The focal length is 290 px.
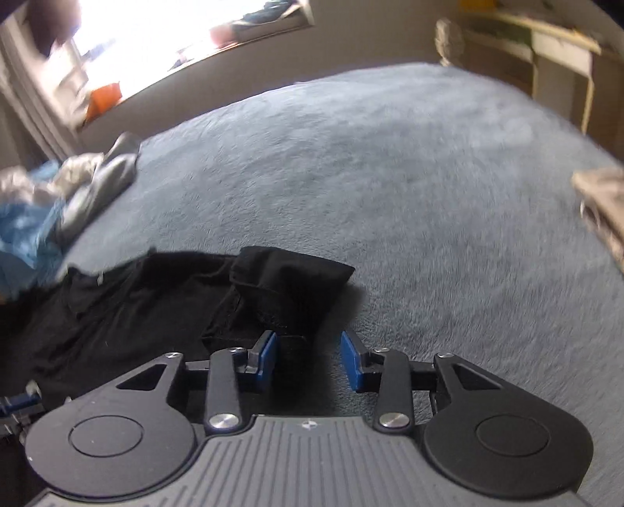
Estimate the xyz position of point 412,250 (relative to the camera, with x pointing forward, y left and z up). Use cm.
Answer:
(22.4, -7.8, 1.5)

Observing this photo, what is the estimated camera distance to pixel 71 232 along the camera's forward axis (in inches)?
16.89

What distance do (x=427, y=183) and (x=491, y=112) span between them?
0.855 feet

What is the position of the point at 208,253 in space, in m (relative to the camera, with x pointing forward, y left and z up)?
(0.261, 0.099, 0.014)

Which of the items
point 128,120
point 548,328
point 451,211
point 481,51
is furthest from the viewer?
point 128,120

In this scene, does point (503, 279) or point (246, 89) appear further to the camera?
point (246, 89)

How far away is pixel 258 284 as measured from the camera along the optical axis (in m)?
0.174

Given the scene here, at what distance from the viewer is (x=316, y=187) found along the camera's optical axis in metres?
0.305

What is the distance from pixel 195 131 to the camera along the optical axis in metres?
0.564

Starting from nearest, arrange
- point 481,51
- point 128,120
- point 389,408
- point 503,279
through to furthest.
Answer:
point 389,408 → point 503,279 → point 481,51 → point 128,120

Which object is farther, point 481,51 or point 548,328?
point 481,51

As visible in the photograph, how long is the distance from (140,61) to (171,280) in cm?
187.9

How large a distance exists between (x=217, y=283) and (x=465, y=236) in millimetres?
214

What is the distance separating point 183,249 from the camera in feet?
0.940

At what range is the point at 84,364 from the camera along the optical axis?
0.703 ft

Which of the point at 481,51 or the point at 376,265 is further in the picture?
the point at 481,51

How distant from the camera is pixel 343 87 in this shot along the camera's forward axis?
1.740 feet

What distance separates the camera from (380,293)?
0.677ft

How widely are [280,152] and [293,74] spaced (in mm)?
1081

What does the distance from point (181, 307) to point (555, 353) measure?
297 mm

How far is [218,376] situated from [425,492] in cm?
6.2

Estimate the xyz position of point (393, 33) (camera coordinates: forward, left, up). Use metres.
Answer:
(1.023, -0.378, 1.127)

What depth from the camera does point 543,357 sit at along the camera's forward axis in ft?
0.472
